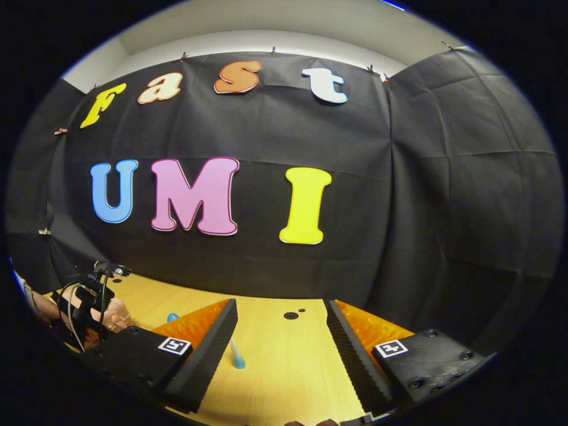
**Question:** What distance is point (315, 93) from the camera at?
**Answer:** Point (315, 93) sits about 64.0 centimetres away.

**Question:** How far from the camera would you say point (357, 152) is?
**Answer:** That's 67.2 centimetres.

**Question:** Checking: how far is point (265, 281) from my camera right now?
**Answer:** Looks like 70.9 centimetres.

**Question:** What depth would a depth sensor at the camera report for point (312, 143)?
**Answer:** I'd estimate 65.6 centimetres.

